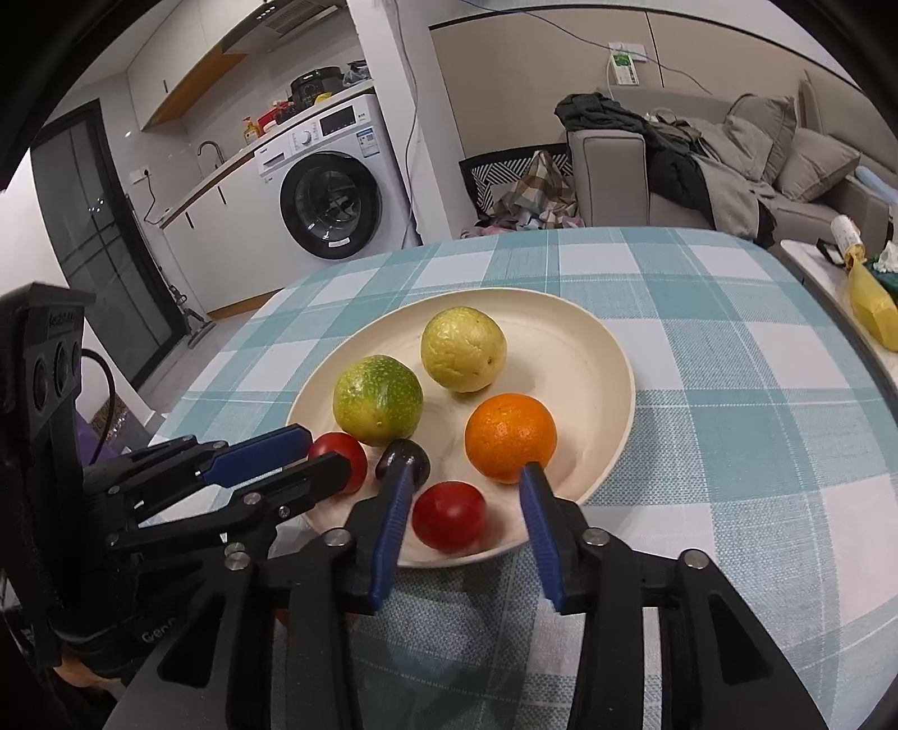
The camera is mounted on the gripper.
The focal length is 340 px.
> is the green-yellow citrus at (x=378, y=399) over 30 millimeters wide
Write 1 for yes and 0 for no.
1
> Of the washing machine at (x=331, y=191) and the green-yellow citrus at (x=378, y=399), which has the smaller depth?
the green-yellow citrus
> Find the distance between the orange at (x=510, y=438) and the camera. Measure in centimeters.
13 centimeters
